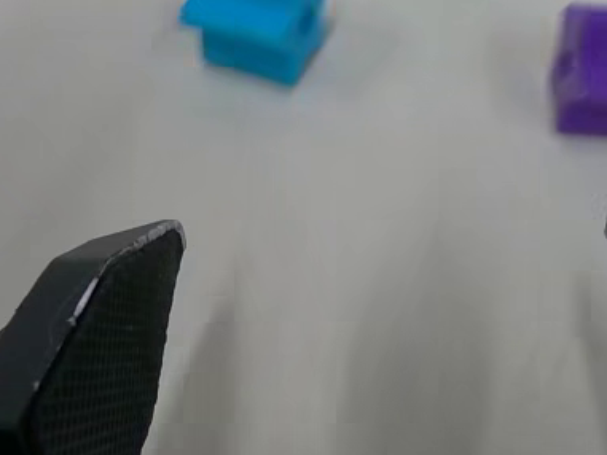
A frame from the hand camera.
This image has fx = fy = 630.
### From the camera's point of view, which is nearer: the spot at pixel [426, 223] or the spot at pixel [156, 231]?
the spot at pixel [156, 231]

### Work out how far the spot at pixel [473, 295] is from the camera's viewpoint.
~12.9 centimetres

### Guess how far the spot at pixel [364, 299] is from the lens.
~13.1 centimetres

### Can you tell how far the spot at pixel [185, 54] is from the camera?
~17.6 centimetres

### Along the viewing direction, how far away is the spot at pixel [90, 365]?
~7.0 centimetres

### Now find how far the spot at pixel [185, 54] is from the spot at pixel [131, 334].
~11.4 centimetres

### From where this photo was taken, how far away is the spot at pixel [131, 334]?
~8.1 centimetres

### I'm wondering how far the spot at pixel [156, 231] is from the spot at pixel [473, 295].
~6.9 centimetres

